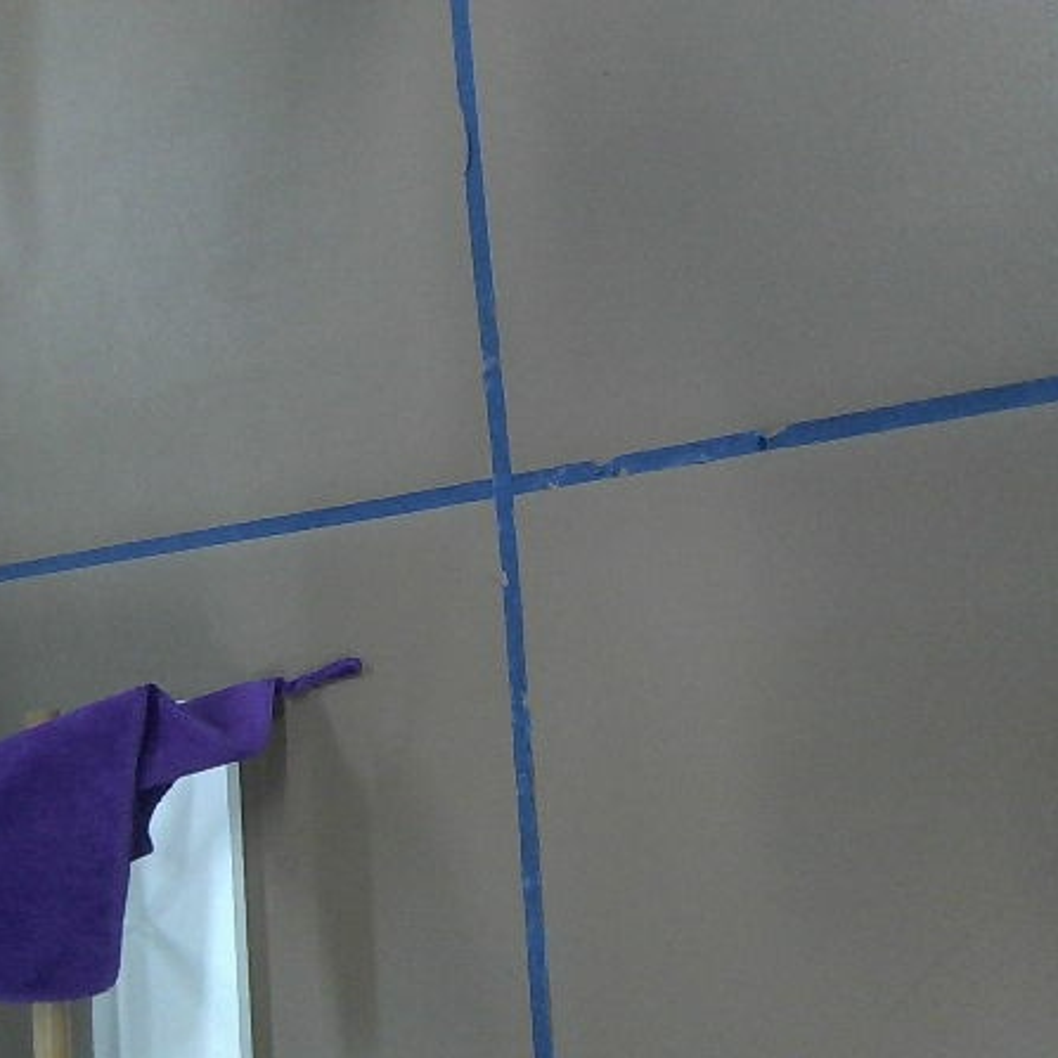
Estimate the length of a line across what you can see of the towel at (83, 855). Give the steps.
Real size ≈ 11.4 cm
Endpoints: (33, 726), (120, 949)
Size in pixels = √((120 − 33)² + (949 − 726)²) = 239 px
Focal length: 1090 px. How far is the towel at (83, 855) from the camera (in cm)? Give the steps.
Distance = focal length × real size / size in pixels = 1090 × 11.4 / 239 = 52.0 cm
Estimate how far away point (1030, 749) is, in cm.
41.8
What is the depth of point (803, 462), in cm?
46.3
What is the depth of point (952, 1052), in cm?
42.3
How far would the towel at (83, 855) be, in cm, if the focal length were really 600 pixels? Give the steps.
Distance = focal length × real size / size in pixels = 600 × 11.4 / 239 = 28.6 cm
